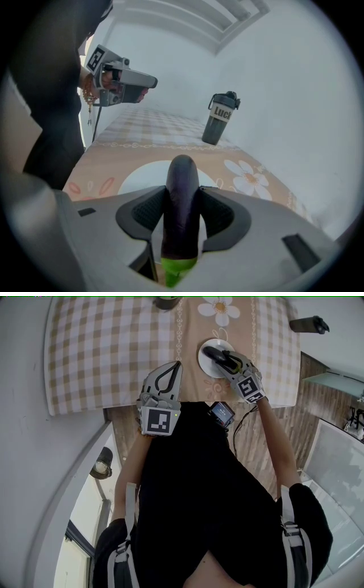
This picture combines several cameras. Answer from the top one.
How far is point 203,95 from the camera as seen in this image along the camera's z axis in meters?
0.743

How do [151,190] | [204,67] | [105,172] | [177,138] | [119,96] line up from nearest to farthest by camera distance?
[151,190], [105,172], [119,96], [177,138], [204,67]

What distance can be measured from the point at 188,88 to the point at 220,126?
580 millimetres

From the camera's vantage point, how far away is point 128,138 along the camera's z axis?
0.219 m

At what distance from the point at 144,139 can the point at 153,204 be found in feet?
0.649

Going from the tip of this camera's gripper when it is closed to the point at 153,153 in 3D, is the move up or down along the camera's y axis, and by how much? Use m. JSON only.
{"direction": "up", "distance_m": 0.033}

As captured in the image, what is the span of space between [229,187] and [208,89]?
2.712 feet

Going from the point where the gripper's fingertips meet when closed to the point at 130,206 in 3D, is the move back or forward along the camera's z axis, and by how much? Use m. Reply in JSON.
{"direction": "back", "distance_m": 0.054}

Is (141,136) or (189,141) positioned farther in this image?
(189,141)

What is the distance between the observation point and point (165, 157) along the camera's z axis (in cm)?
19.9

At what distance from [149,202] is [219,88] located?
788 mm

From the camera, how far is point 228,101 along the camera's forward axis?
0.252m

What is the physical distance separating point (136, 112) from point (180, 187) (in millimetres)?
546

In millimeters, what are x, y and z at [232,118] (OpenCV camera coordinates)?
(319, -167, 489)

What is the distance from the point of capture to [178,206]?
8.5 centimetres

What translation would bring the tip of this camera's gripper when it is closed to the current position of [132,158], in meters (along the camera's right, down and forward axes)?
(-0.097, -0.025, 0.057)

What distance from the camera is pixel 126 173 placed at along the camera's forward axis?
0.129 m

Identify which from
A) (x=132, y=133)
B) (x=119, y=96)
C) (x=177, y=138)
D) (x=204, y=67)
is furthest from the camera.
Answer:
(x=204, y=67)

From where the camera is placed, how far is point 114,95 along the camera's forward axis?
16.3cm

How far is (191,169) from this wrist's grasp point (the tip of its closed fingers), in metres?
0.030

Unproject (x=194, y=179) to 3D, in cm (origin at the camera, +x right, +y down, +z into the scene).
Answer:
(1.6, 4.5, 10.8)

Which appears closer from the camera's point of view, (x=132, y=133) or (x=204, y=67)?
(x=132, y=133)

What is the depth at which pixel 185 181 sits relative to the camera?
103mm

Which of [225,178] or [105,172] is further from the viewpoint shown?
[225,178]

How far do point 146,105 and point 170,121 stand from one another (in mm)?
346

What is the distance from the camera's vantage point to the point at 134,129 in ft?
0.920

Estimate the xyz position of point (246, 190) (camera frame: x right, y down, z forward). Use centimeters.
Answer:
(15.1, 10.9, 16.4)
